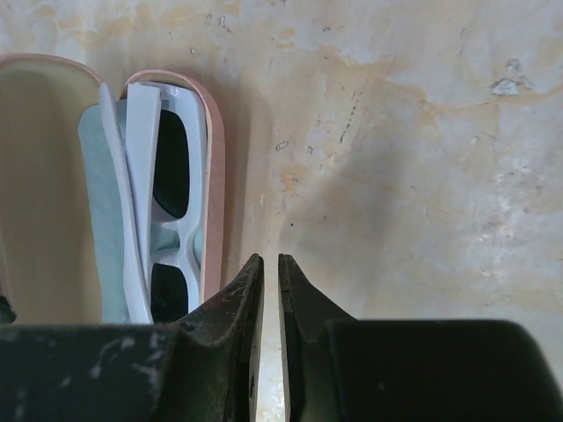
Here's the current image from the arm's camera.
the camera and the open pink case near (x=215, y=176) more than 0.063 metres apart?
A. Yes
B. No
A

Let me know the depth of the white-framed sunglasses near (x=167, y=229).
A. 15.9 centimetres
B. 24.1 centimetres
A

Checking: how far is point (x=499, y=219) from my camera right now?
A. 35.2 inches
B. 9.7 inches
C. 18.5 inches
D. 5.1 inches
D

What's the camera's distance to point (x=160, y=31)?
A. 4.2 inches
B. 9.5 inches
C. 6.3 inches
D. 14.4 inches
C

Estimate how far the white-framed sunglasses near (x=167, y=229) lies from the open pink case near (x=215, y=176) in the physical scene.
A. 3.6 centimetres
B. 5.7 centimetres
A

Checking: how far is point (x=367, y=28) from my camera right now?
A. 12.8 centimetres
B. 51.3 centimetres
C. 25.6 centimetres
A

